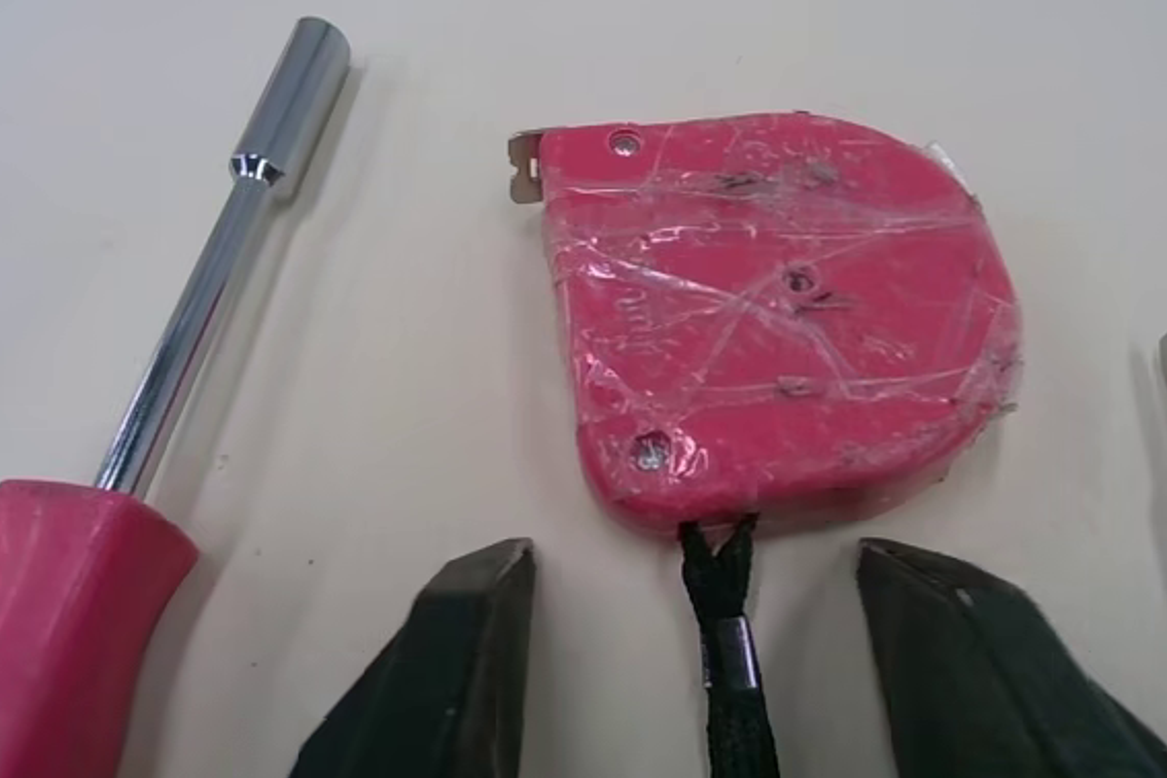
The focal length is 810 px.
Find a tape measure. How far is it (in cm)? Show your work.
Location: (783, 334)
Edge pixels: (564, 336), (1014, 300)
Span in pixels = √((1014 − 564)² + (336 − 300)²) = 451 px
Actual span ≈ 5.7 cm
Depth = focal length × actual span ÷ span in pixels = 810 × 5.7 ÷ 451 = 10.2 cm
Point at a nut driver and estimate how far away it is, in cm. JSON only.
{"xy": [175, 385], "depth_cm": 10.9}
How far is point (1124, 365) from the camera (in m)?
0.116
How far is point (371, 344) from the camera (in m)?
0.118
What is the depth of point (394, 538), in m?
0.105
